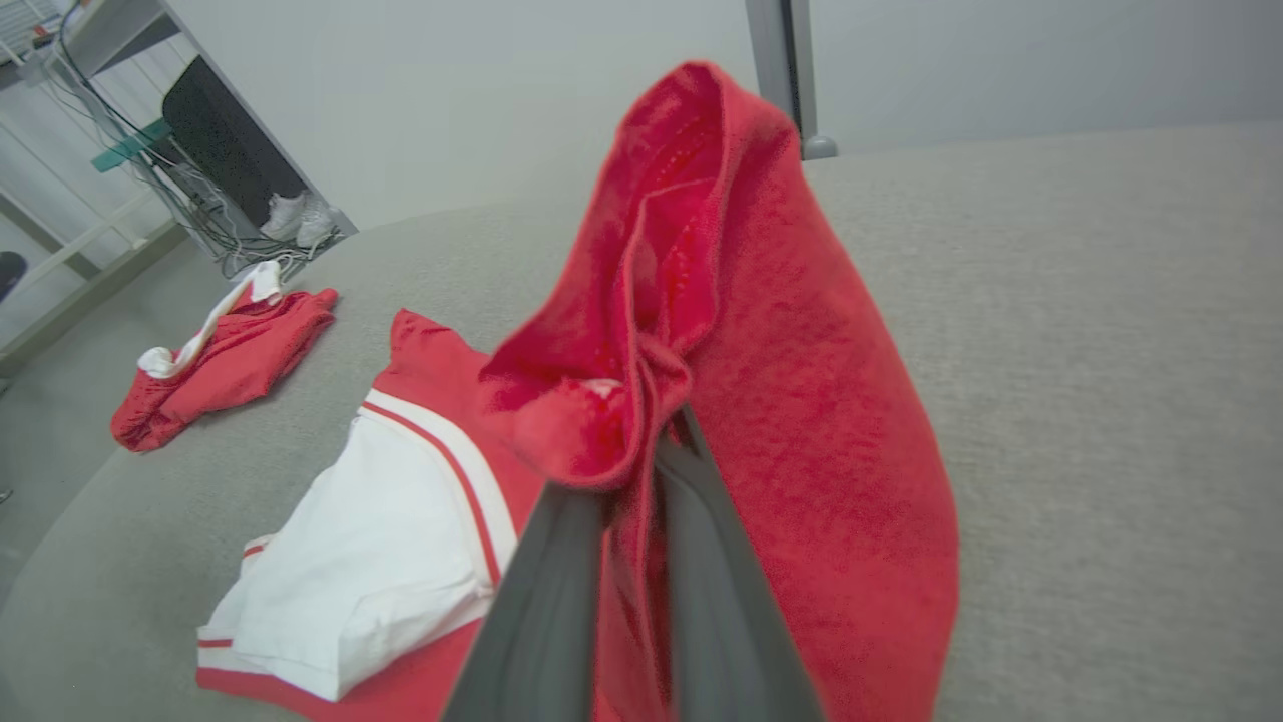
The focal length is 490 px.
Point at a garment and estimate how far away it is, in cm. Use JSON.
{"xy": [252, 342], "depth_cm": 38.6}
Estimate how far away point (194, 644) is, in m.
0.231
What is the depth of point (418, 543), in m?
0.195
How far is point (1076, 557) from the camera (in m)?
0.137
